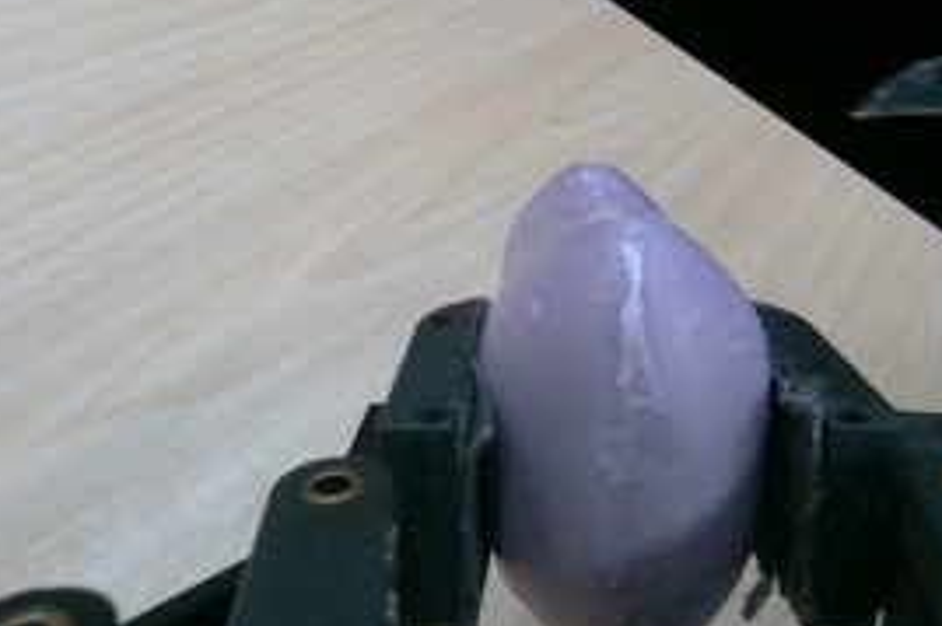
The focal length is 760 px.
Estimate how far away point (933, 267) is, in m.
0.393
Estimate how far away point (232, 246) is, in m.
0.256
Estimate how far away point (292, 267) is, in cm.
25.9
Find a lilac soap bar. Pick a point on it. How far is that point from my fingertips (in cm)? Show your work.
Where the fingertips would meet: pixel (611, 358), depth ~ 11.4 cm
Lilac soap bar: pixel (625, 344), depth ~ 7.2 cm
Forward = object depth - fingertip depth = 7.2 - 11.4 = -4.2 cm
Right of the fingertips ~ -0.2 cm
Down from the fingertips ~ -0.4 cm
Total distance = sqrt(forward**2 + right**2 + down**2) = sqrt((-4.2)**2 + (-0.2)**2 + (-0.4)**2) = 4.2 cm
